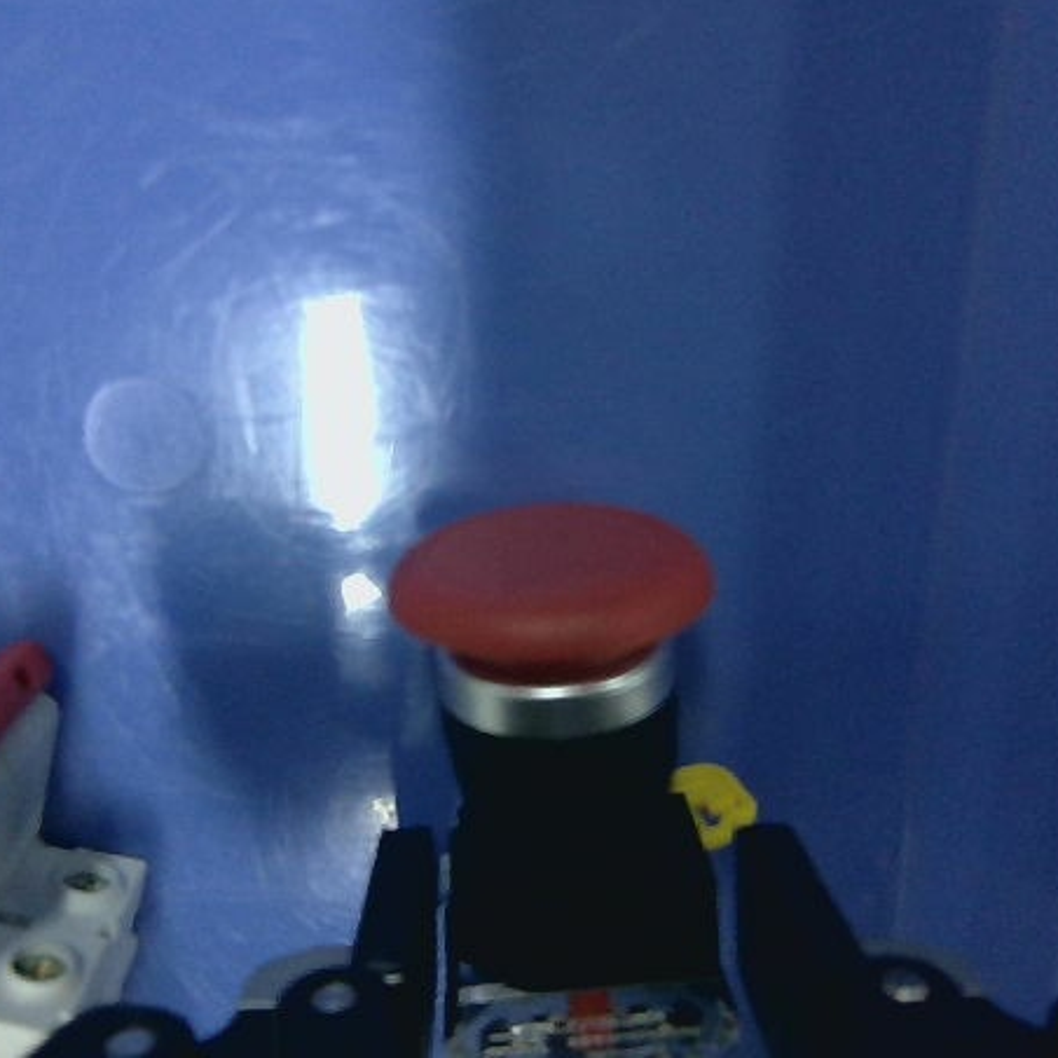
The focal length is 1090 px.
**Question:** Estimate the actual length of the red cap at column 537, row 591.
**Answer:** 4.0 cm

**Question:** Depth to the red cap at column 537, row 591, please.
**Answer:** 13.1 cm

